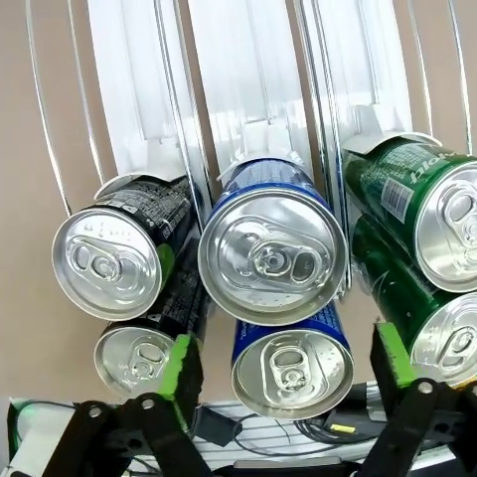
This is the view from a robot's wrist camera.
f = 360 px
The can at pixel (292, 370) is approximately 4.9 centimetres in width.
